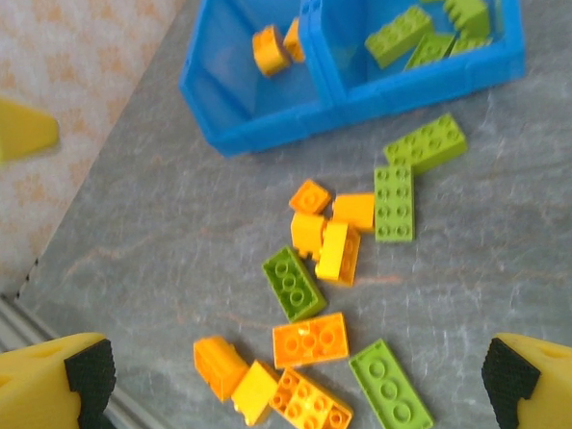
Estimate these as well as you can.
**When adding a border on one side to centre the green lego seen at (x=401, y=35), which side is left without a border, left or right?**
Left.

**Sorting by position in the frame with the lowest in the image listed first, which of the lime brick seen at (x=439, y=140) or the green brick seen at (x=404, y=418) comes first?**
The green brick.

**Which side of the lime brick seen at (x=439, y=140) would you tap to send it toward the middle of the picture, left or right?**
Right.

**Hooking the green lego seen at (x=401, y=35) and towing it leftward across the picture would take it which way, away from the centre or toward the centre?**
Toward the centre.

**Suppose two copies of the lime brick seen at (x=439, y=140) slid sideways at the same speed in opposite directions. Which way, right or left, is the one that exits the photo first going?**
Right.

